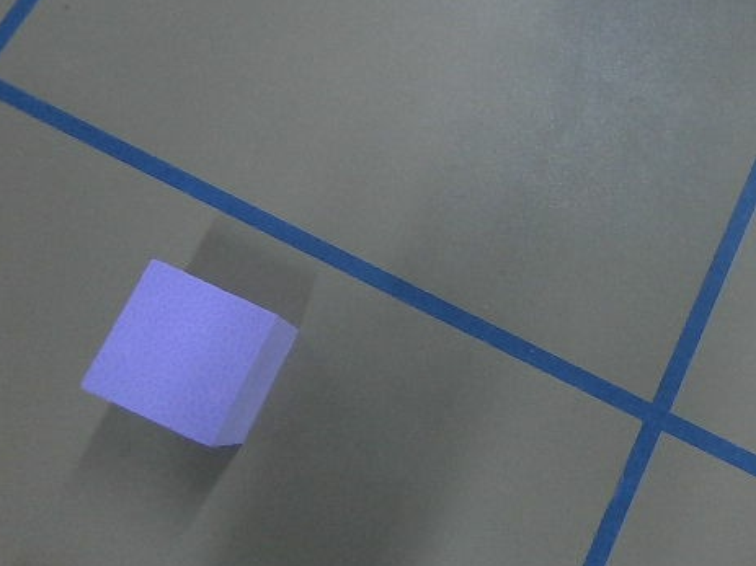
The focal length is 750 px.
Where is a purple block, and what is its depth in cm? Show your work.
Location: (193, 356)
Opposite edges: (117, 320), (266, 395)
Size in the image = √((266 - 117)² + (395 - 320)²) = 167 px
True size ≈ 7.6 cm
Depth = focal length × true size / size in the image = 750 × 7.6 / 167 = 34.1 cm
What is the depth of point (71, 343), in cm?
37.2
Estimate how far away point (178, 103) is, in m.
0.40
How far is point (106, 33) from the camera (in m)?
0.41
